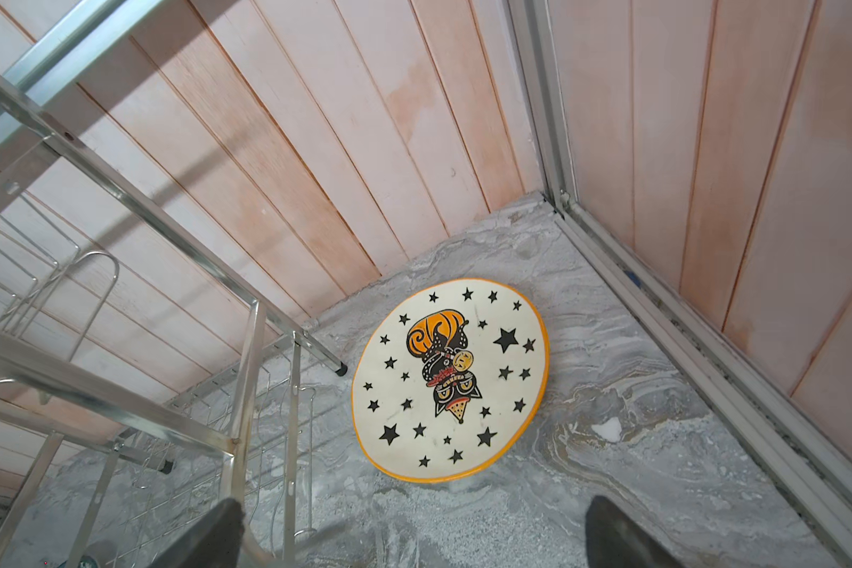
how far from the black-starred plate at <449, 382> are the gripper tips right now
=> 291 millimetres
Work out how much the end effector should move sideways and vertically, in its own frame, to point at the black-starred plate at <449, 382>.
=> 33 millimetres right; 144 millimetres down
